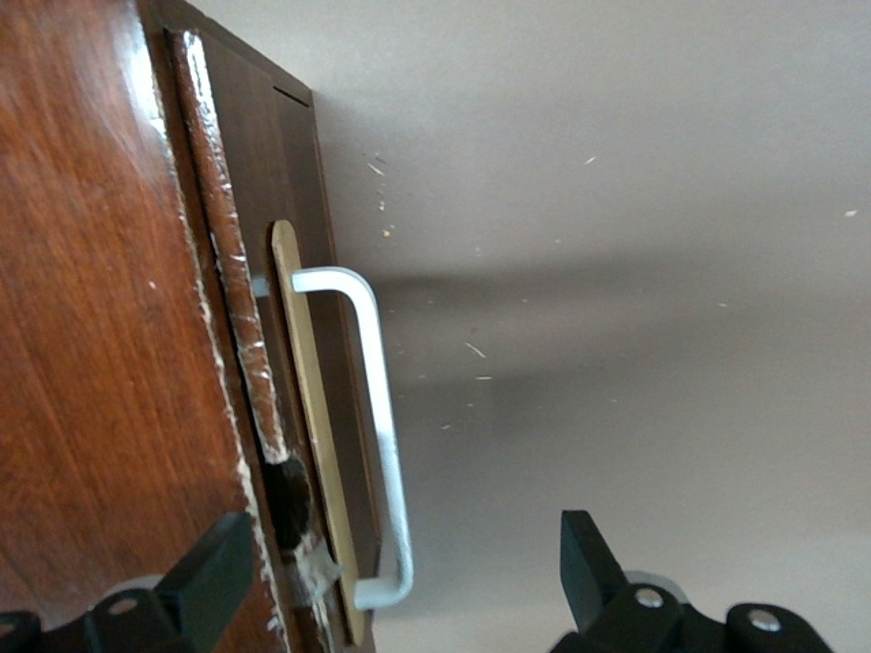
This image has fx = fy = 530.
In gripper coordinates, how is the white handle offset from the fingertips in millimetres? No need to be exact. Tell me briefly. Approximately 15mm left, 67mm down and 79mm forward.
